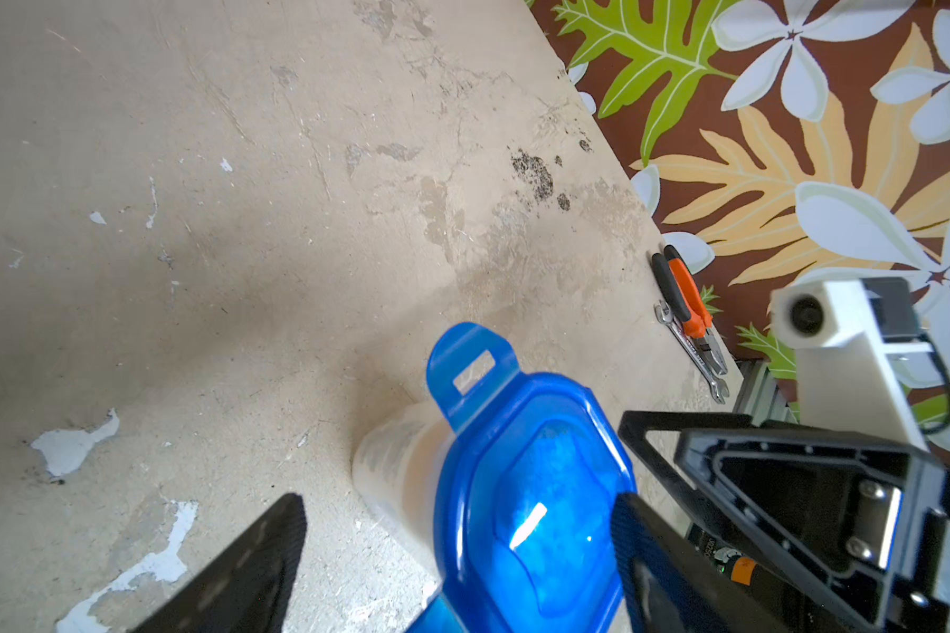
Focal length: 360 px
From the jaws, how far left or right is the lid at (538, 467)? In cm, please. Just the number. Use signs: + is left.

-2.5

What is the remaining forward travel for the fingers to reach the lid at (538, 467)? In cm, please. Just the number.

2.1

